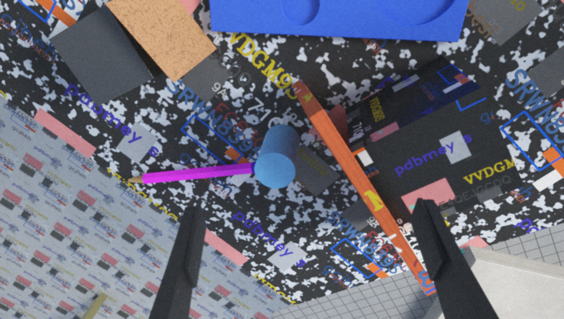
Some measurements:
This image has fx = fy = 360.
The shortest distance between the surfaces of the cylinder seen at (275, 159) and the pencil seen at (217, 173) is 0.7 cm.
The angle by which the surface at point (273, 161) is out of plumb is 90°.
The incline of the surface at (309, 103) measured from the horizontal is 90°.
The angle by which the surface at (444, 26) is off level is 0°.
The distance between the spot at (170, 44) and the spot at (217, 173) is 11.5 cm.
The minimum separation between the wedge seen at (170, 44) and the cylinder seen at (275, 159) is 7.2 cm.
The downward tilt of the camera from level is 61°.
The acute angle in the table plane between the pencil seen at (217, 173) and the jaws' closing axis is 8°.
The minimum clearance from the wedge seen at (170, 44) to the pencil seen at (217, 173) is 8.7 cm.
